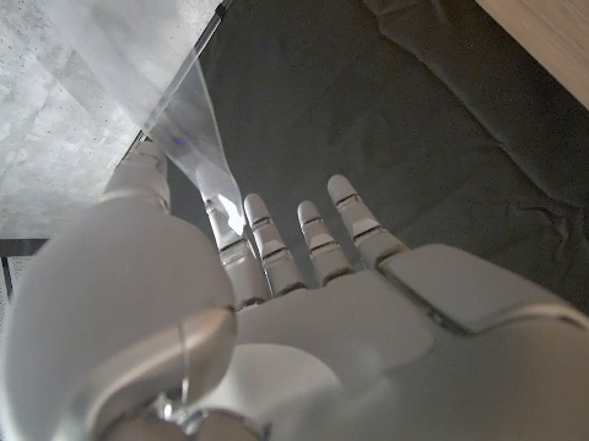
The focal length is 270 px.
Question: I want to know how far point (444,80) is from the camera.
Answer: Its depth is about 19.1 inches.

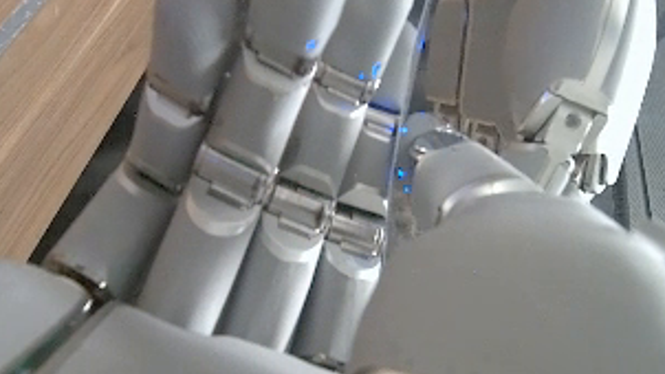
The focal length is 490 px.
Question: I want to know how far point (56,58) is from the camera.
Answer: Its depth is about 17.9 inches.

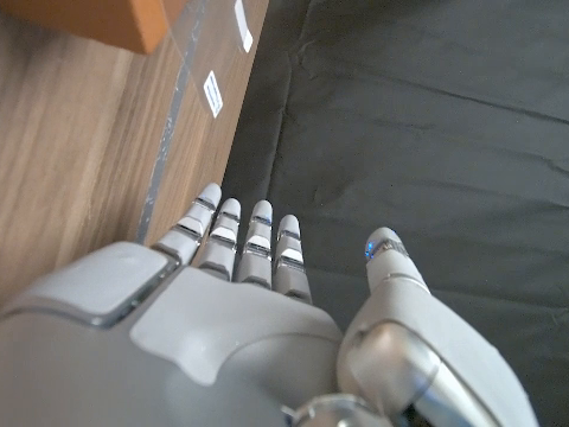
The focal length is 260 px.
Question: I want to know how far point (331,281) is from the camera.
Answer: Its depth is about 20.6 inches.

